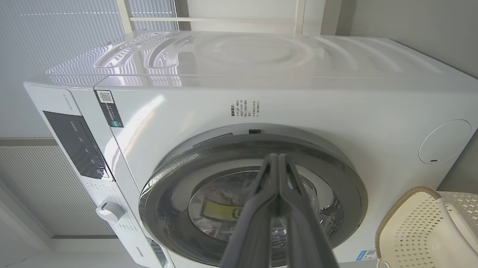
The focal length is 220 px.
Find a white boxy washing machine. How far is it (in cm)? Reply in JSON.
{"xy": [169, 108], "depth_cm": 33.5}
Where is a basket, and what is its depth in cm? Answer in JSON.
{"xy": [430, 238], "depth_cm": 53.2}
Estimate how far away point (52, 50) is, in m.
1.011
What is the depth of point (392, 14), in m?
0.675
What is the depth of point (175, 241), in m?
0.461
